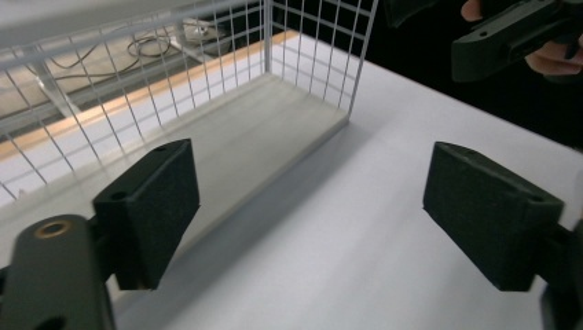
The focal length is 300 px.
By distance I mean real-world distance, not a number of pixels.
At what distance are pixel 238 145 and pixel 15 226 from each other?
0.21 metres

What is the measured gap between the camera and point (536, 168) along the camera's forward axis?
374 millimetres

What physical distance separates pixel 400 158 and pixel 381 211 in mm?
90

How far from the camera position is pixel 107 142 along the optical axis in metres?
0.35

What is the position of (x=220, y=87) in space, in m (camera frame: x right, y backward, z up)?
(-0.105, -0.439, 0.115)

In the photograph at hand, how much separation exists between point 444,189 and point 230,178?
0.24m

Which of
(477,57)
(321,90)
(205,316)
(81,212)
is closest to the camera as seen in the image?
(477,57)

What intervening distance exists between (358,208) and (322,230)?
0.158 ft

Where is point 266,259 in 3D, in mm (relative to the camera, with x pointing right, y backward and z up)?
(-23, -265, -84)

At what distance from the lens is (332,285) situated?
0.829ft

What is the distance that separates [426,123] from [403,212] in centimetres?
17.5

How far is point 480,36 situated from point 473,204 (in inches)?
3.68

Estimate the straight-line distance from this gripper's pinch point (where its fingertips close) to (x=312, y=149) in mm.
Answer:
250

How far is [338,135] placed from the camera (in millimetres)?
390

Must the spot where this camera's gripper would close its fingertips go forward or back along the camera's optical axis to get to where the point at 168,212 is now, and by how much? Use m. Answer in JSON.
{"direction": "back", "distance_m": 0.030}

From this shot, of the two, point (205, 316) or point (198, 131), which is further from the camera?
point (198, 131)

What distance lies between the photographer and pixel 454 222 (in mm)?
88

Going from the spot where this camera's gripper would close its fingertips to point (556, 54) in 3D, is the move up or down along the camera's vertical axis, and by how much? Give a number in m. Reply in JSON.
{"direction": "up", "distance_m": 0.071}

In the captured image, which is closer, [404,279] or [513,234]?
[513,234]

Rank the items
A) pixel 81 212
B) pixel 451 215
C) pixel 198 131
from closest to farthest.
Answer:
pixel 451 215
pixel 81 212
pixel 198 131

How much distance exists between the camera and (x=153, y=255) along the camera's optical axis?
2.92 inches

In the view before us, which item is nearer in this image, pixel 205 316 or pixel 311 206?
pixel 205 316

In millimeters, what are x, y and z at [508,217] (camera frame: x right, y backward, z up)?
(51, -70, -12)

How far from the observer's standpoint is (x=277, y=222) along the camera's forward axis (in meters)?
0.29

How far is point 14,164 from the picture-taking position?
0.32m

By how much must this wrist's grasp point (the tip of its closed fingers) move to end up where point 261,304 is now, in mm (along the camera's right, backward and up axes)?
(-34, -127, -110)

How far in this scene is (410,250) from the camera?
0.28 meters
